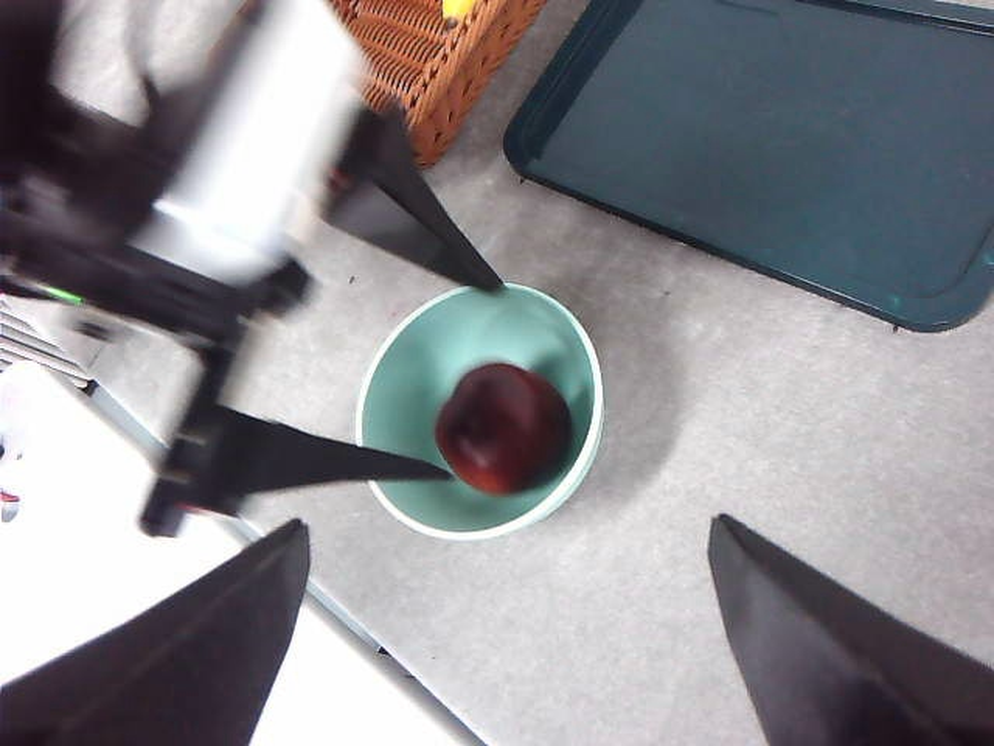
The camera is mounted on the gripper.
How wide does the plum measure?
6.1 cm
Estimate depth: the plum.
29.8 cm
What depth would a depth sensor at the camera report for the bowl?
35.0 cm
